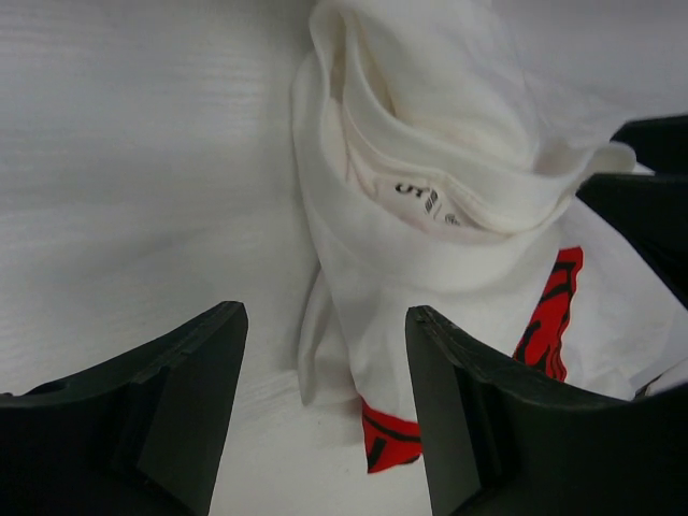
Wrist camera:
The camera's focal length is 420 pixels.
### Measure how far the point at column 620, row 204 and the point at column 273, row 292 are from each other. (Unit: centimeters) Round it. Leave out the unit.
16

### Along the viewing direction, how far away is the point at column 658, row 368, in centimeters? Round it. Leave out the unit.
56

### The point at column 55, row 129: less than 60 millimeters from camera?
no

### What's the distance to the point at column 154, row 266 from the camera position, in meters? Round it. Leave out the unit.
0.17

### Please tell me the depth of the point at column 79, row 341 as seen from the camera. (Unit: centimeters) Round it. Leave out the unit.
17

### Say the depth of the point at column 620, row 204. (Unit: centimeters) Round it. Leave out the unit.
18

